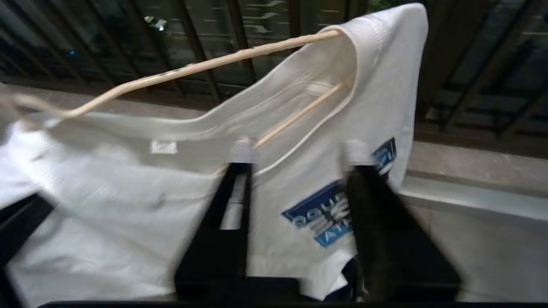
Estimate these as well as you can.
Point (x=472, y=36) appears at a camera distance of 51.6 centimetres.
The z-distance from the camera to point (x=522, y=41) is 50.1 centimetres.
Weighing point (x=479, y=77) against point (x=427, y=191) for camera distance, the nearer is point (x=479, y=77).
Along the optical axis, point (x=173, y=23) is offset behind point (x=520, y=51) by 15.1 centimetres.
